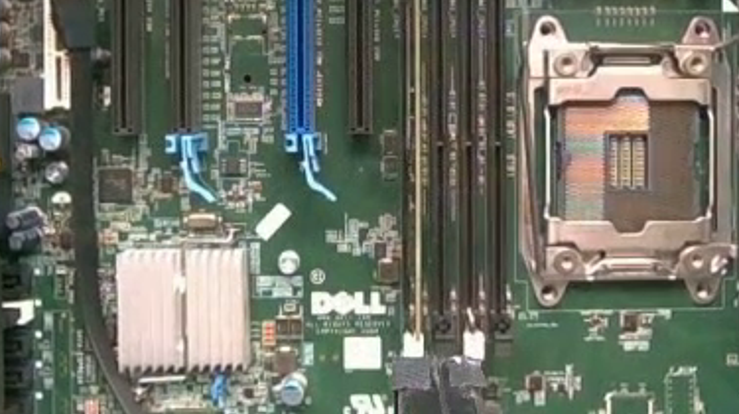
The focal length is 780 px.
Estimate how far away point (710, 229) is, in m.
0.275
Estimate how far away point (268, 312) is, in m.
0.278
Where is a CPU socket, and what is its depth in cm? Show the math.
Position in the image: (625, 123)
Edges: (625, 45), (628, 281)
Span in the image = sqrt((628 - 625)^2 + (281 - 45)^2) = 236 px
Actual span ≈ 8.4 cm
Depth = focal length * actual span / span in the image = 780 * 8.4 / 236 = 27.8 cm
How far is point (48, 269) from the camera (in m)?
0.277
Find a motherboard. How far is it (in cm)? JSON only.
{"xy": [428, 109], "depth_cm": 27.6}
